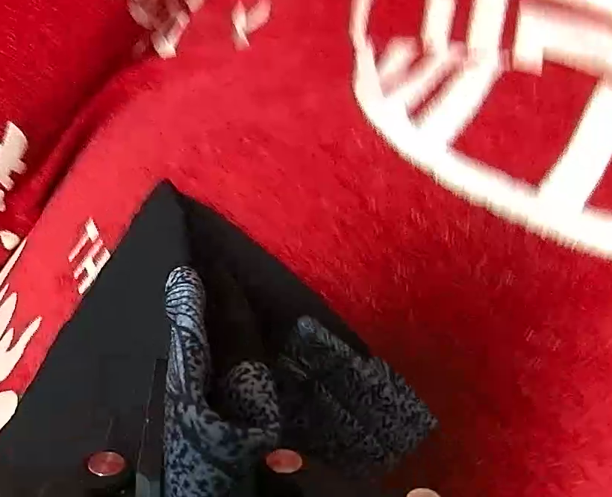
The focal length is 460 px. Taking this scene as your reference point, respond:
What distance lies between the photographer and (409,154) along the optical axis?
190mm

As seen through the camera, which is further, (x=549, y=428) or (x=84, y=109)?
(x=84, y=109)

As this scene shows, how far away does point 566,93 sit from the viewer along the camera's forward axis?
163 millimetres

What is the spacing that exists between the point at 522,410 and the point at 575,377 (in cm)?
2.0

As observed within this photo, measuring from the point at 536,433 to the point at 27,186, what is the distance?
0.49m

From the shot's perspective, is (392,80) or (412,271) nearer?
(412,271)

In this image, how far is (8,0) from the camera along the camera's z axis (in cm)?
35.8

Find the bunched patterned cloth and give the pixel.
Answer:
(202, 398)

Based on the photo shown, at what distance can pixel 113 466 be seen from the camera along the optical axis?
0.243ft

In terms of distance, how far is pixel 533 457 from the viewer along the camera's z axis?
0.385 ft

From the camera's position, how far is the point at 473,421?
0.13 m

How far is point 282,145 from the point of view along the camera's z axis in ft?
0.79

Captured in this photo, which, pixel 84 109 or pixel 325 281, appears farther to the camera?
pixel 84 109

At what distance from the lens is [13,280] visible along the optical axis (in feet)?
1.28

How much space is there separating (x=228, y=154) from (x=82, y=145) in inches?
10.52

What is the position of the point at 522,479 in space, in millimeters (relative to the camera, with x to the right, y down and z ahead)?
(70, 67, 117)

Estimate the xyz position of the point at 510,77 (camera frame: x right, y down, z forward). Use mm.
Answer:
(94, -73, 179)

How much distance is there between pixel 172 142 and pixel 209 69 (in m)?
0.09
